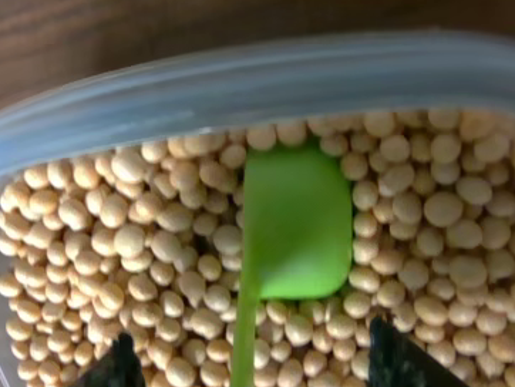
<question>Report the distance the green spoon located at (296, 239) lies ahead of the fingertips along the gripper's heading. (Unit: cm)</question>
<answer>2.0 cm from the fingertips.</answer>
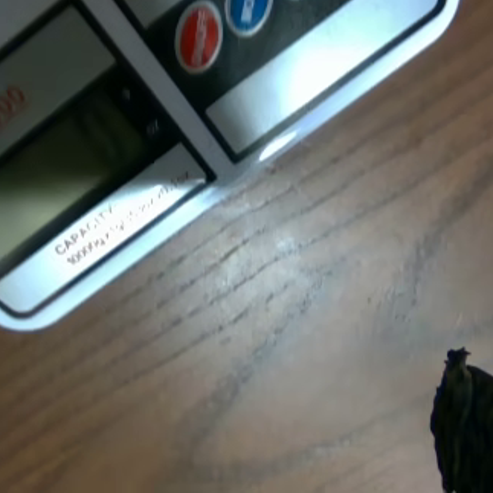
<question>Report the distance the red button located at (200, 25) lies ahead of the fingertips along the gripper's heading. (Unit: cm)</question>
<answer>5.1 cm from the fingertips.</answer>
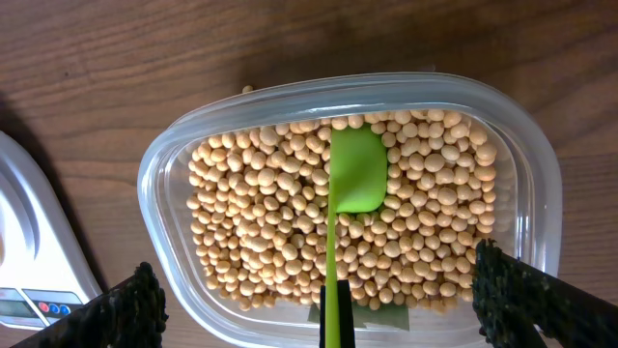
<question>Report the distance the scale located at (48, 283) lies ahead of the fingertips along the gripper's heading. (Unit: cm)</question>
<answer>13.3 cm from the fingertips.</answer>
